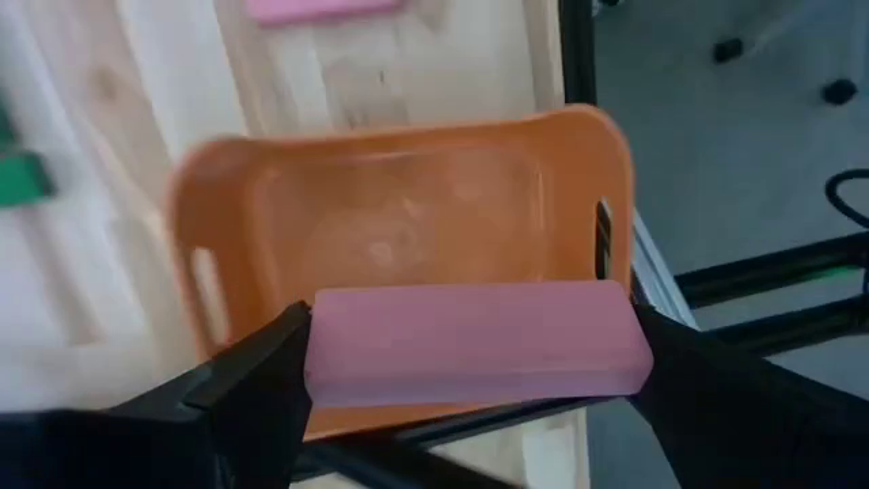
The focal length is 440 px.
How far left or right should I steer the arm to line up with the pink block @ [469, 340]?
left 0.3 cm
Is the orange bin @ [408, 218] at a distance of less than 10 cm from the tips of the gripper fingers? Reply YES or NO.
NO
